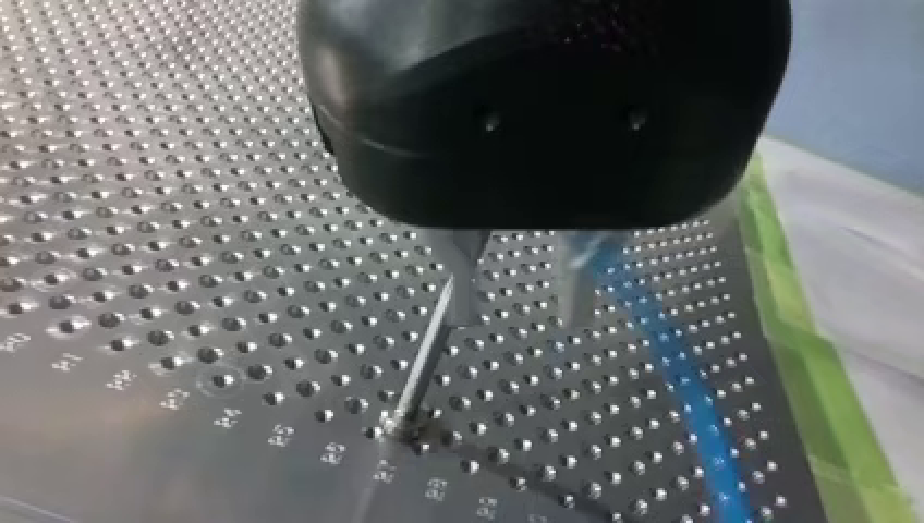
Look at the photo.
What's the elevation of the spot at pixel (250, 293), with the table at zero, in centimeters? 0.0 centimeters
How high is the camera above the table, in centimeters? 19.9 centimeters
